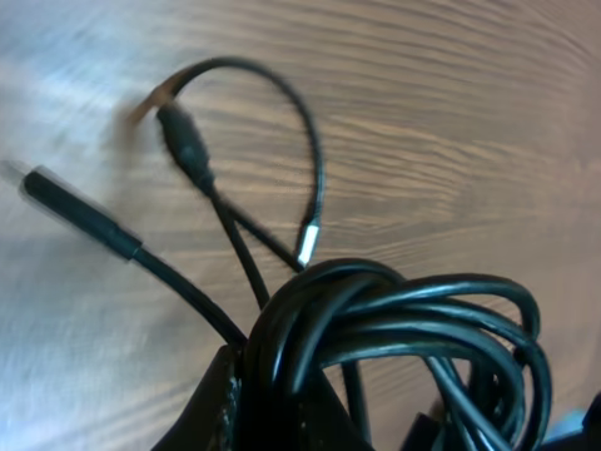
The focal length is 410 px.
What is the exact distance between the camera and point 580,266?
61.8 centimetres

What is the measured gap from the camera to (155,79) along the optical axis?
19.0 cm

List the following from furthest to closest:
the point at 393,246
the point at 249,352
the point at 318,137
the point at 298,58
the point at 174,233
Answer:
the point at 393,246, the point at 318,137, the point at 298,58, the point at 174,233, the point at 249,352

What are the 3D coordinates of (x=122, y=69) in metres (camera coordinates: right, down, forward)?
(-0.081, -0.071, 0.179)

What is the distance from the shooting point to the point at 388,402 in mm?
380

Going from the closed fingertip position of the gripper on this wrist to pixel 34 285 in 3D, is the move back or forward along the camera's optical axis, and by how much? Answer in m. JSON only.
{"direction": "forward", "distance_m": 0.080}

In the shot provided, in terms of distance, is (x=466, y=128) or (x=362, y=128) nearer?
(x=362, y=128)

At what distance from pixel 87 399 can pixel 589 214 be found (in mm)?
657

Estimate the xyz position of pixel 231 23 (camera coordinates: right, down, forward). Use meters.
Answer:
(-0.036, -0.104, 0.207)

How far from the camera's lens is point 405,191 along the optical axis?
1.068 ft

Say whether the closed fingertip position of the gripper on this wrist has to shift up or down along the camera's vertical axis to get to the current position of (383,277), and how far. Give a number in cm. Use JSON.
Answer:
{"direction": "up", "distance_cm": 2.2}

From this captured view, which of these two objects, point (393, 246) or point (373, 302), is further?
point (393, 246)

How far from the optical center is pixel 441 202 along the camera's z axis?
36.2cm

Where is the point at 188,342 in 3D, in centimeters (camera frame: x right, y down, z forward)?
(-6.5, 6.8, 23.2)

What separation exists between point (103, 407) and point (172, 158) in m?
0.137

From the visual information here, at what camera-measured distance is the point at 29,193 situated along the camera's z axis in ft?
0.546

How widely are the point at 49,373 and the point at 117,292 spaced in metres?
0.049

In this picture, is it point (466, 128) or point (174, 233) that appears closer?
point (174, 233)

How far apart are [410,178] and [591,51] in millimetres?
333

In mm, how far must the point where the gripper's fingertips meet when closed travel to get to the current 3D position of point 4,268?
141

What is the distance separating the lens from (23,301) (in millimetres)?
173

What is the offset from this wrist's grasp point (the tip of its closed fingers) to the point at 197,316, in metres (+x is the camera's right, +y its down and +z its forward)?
(-0.052, 0.018, 0.137)

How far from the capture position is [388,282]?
0.093 meters

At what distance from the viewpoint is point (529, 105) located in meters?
0.420

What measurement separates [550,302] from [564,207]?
0.135 metres

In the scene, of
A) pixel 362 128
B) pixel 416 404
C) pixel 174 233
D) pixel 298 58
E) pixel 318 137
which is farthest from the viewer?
pixel 416 404

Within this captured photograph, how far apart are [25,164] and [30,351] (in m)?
0.086
